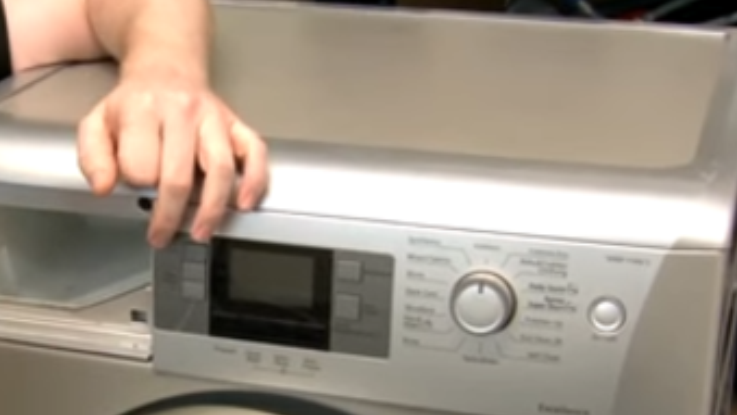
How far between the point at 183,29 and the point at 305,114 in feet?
0.54

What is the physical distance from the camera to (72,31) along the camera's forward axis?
4.60ft

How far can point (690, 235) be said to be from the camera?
1023mm

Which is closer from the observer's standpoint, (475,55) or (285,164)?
(285,164)

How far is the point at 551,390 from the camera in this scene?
1.07 meters

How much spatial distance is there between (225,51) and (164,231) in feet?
1.12

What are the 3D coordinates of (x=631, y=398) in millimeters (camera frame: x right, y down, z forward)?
(177, 129, 1060)

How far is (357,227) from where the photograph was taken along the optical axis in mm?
1071

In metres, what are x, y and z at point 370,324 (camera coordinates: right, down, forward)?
(0.00, 0.08, 1.09)

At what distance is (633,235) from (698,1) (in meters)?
1.33

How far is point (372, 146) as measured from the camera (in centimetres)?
112

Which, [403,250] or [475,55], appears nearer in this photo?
[403,250]

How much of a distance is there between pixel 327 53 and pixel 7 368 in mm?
413

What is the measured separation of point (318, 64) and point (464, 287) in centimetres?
36

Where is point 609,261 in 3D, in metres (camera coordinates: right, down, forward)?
(0.16, 0.04, 1.04)

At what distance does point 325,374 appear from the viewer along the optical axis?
1109 millimetres

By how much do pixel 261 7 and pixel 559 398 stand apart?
619 mm

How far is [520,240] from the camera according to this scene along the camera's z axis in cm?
105

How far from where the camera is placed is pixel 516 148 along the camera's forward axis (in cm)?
112

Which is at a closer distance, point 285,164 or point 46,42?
point 285,164

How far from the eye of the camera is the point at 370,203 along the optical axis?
107 cm
